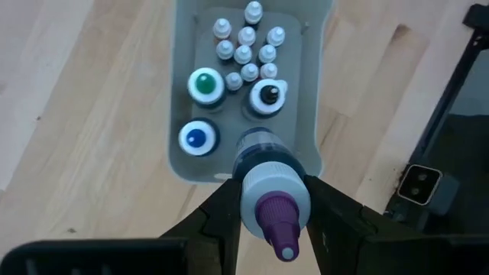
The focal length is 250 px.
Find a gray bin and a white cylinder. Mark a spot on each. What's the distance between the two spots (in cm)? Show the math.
Gray bin: at (299, 15), depth: about 27.9 cm
White cylinder: at (276, 37), depth: about 25.6 cm
Difference across the image: about 4.5 cm
Depth difference = 27.9 - 25.6 = 2.3 cm
Total distance = sqrt(difference across the image^2 + depth difference^2) = sqrt(4.5^2 + 2.3^2) = 5.1 cm
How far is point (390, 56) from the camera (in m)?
0.305
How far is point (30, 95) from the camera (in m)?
0.274
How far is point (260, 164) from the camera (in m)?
0.099
